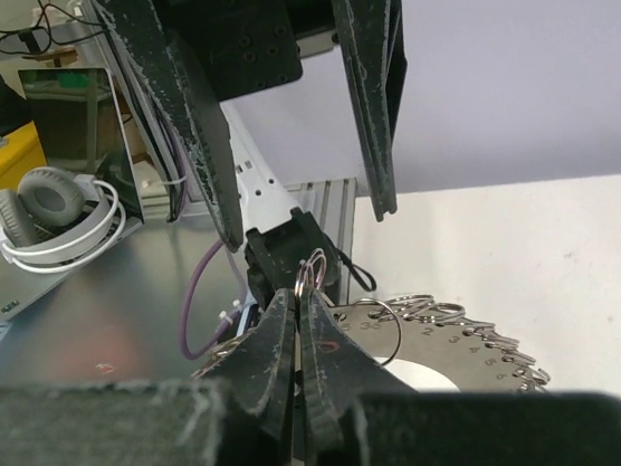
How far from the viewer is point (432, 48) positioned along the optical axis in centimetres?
65.8

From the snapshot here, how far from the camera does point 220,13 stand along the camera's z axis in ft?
0.57

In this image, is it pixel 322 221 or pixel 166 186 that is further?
pixel 166 186

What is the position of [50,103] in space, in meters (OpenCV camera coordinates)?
(-0.440, -0.219, 0.810)

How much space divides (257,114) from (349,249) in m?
0.27

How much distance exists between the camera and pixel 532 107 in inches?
26.87

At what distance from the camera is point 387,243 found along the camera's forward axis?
2.123 ft

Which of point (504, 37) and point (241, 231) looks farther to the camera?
point (504, 37)

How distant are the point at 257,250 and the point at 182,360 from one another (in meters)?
0.19

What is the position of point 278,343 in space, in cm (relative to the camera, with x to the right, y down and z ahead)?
(-0.6, 2.2, 9.7)

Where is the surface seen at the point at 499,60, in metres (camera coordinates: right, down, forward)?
(0.255, -0.231, 0.654)

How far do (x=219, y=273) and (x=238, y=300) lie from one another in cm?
7.1

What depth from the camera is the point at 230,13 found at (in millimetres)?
174

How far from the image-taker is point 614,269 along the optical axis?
535 millimetres

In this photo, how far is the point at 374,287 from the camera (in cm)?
57.6

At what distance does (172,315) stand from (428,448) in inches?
24.28

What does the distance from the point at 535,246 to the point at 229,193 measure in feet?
1.69

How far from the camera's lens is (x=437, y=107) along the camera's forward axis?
70.2cm

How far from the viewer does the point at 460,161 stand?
29.17 inches

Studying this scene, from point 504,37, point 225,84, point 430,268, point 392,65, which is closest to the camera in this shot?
point 392,65

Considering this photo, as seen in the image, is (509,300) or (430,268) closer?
(509,300)

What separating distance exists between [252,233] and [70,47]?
46.0cm

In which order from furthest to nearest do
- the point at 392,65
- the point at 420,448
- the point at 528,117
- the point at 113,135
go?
the point at 113,135 > the point at 528,117 > the point at 392,65 > the point at 420,448
